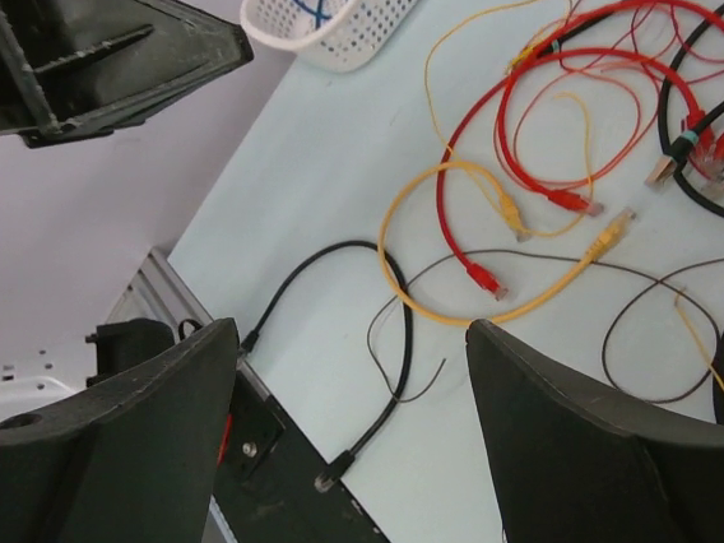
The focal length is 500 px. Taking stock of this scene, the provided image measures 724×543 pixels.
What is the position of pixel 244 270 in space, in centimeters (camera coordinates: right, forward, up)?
(-14.4, 60.5, 0.1)

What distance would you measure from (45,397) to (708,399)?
480 millimetres

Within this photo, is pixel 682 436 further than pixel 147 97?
No

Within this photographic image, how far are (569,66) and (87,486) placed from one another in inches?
18.68

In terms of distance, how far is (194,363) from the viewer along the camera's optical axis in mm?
110

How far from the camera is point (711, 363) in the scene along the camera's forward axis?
0.988 feet

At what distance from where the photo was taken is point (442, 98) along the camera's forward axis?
0.508 meters

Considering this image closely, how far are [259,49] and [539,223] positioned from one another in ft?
1.674

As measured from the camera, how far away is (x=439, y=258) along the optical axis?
0.445 meters

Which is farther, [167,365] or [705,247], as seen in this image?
[705,247]

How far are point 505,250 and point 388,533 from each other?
9.56 inches

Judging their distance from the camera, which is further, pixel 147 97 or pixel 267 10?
pixel 267 10

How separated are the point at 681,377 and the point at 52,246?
28.39 inches

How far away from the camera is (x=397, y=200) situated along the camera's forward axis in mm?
491

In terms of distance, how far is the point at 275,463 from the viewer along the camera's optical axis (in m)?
0.471

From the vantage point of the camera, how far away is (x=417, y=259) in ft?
1.507

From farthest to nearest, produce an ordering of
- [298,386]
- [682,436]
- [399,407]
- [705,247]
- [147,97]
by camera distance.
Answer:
[298,386], [399,407], [705,247], [147,97], [682,436]

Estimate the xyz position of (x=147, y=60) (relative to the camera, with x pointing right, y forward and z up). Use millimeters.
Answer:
(-83, 190, 82)

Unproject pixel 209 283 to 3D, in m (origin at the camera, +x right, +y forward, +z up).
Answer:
(-0.196, 0.639, -0.016)

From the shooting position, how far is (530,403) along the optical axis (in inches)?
3.78

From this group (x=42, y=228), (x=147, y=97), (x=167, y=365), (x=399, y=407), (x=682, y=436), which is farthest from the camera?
(x=42, y=228)

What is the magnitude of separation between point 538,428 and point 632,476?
32 millimetres

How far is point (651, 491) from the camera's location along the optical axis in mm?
57
